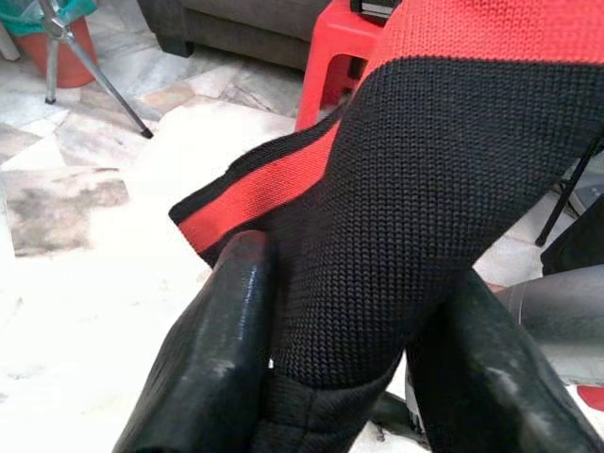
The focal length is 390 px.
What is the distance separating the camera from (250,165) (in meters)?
0.11

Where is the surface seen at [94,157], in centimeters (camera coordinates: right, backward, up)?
(-62.5, -111.6, 19.7)

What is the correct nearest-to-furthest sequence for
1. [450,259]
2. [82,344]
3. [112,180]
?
[450,259]
[82,344]
[112,180]

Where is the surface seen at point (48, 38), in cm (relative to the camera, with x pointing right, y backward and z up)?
(-69.4, -101.8, 49.9)

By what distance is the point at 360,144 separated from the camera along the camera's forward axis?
2.57 inches

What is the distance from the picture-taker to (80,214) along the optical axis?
0.99m

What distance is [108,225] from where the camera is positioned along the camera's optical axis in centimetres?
98.3

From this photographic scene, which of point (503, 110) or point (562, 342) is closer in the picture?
point (503, 110)

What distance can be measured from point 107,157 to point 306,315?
122.9 cm

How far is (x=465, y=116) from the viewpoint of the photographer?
0.06 meters

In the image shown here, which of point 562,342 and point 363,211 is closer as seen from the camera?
point 363,211

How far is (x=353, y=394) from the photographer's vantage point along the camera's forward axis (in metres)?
0.06

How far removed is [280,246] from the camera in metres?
0.10

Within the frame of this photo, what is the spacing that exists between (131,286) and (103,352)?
15.6 cm

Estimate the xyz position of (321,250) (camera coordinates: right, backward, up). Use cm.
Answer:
(0.3, -6.5, -0.5)

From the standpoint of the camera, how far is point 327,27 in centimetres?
90.7

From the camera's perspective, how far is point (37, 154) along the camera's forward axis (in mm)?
1104

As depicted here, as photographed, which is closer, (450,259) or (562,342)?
(450,259)

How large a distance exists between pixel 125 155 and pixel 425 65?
121.8 centimetres

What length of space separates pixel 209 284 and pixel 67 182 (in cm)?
118.1

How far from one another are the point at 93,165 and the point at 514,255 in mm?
1236

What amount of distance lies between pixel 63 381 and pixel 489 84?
0.94 m

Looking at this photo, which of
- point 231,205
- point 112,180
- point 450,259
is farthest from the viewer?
point 112,180
